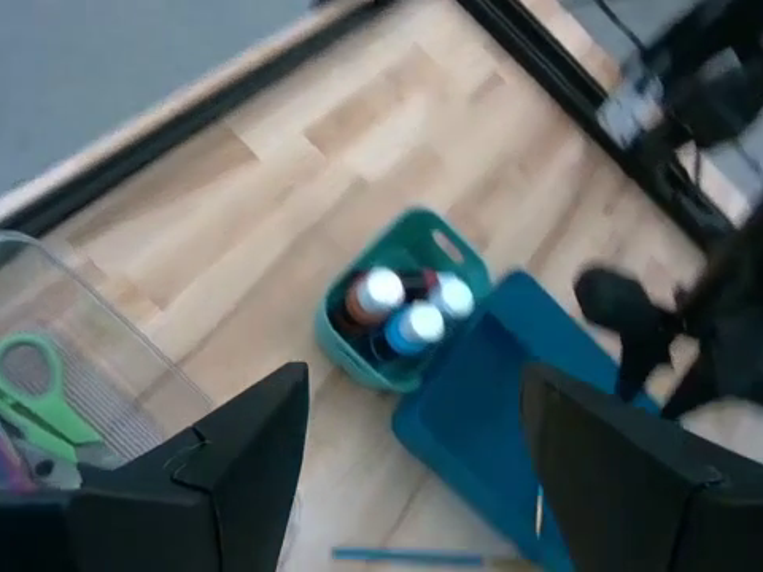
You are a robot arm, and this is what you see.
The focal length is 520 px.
If the camera rolled a half turn around its lens axis, which side of the image would the scissors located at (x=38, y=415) be on, left or right?
Right
For a grab at the centre of this view, which way would the grab be too far relative to the scissors, right or left?
Right
